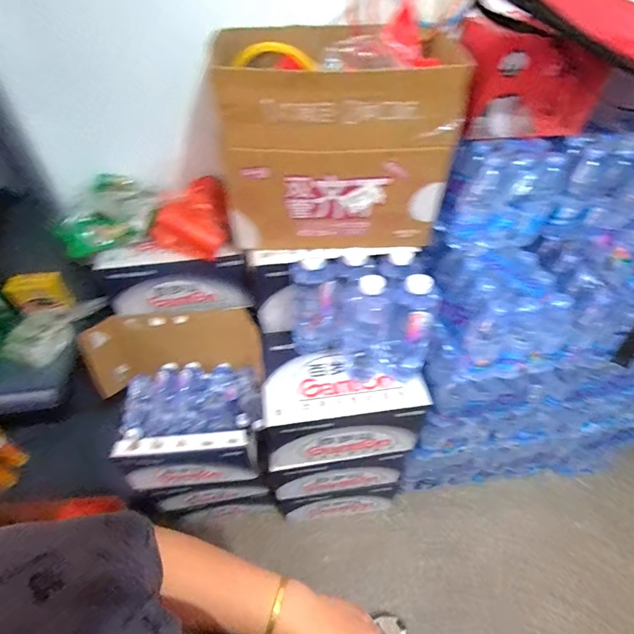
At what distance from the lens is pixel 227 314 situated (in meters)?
0.99

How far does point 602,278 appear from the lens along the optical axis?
30.11 inches

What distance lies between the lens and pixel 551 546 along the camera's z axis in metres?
1.27

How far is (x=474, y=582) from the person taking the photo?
1.18 meters

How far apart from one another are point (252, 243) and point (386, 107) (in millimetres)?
375

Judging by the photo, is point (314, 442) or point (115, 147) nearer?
point (314, 442)

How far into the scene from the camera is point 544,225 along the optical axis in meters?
0.86

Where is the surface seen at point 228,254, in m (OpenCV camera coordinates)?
(-0.205, -0.144, 0.894)

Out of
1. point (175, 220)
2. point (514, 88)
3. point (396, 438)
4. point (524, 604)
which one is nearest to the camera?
point (514, 88)

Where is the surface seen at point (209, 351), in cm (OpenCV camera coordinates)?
(-28.9, 9.3, 103.6)

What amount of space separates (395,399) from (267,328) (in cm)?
35.2

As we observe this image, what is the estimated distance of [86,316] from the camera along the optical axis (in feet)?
3.13

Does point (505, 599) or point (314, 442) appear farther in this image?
point (505, 599)

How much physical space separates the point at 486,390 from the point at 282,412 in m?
0.46

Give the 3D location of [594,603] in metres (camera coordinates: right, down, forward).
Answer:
(0.851, 0.880, 1.180)

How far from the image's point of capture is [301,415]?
0.84 metres

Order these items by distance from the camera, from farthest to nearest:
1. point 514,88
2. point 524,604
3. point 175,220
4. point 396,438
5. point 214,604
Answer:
point 524,604, point 396,438, point 175,220, point 514,88, point 214,604

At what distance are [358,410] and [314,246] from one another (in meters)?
0.38

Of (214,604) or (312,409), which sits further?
(312,409)

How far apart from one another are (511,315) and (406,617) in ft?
3.33

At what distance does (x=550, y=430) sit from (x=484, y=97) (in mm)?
877

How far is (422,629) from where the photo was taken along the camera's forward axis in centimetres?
114.1

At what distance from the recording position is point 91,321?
959 millimetres
